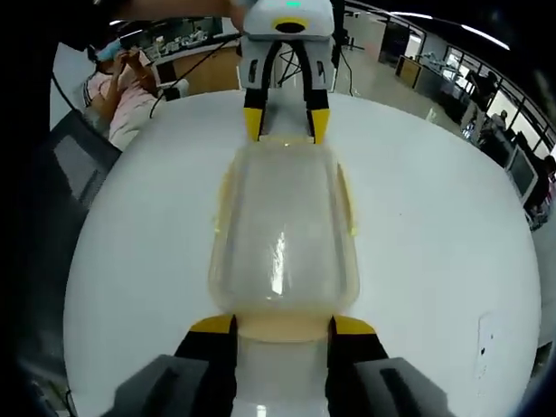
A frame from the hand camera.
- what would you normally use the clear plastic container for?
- storing food or small items
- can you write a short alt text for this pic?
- two grippers with yellow tips at opposite ends of a clear plastic container on a white table in an office-like room.
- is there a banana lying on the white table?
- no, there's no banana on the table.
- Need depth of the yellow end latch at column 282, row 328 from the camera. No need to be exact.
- The yellow end latch at column 282, row 328 appears at a camera distance of 11 cm.
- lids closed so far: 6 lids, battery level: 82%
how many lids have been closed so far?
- 6 lids have been closed so far.
